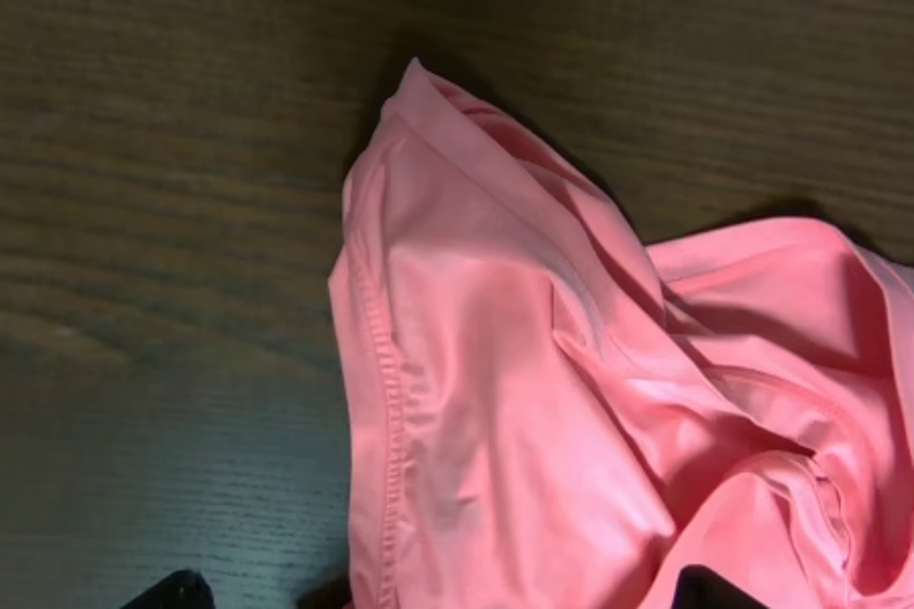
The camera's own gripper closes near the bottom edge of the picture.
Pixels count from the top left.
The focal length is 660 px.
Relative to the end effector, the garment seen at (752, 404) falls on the right.
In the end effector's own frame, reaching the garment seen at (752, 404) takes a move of 4.8 inches to the right, 2.0 inches down and 5.8 inches forward.
